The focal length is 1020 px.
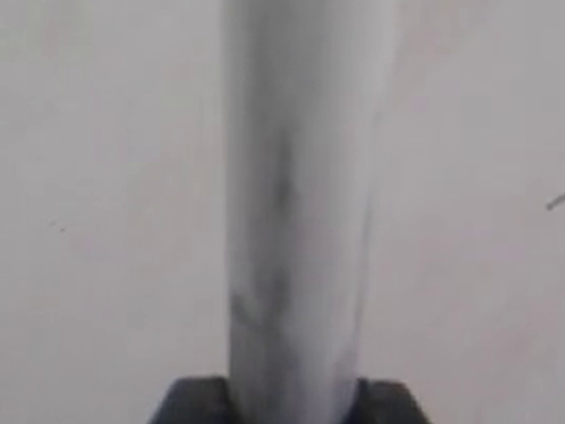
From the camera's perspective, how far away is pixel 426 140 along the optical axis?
0.206 m

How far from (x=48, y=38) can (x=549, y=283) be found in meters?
0.116

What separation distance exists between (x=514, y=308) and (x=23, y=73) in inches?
4.48

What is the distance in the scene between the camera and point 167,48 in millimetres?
196

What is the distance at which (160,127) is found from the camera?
0.667ft

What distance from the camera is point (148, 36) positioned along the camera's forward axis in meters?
0.195

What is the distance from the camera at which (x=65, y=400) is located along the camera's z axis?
0.752 ft

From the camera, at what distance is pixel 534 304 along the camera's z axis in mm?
222

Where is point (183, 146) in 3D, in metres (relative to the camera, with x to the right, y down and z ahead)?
(-0.020, -0.013, 0.205)

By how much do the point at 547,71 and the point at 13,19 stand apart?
104mm

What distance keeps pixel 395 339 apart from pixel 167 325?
0.164 ft

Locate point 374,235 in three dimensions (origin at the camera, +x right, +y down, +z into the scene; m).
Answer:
(0.019, 0.005, 0.214)

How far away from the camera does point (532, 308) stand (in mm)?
223

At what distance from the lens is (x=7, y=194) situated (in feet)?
0.684

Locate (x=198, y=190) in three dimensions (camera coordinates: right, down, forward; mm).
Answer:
(-17, -4, 209)

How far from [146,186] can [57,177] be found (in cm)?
1.8

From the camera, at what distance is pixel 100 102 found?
7.90 inches

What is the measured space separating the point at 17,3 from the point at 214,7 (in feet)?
0.121
